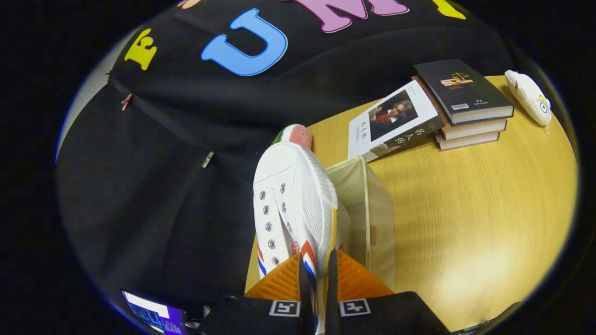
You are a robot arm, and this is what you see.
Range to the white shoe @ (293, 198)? About 14.1 cm.
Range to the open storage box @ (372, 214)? About 21.5 cm.
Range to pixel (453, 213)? About 23.8 cm.
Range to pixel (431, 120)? About 26.6 cm.
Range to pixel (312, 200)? About 13.3 cm.
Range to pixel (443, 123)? About 25.8 cm.
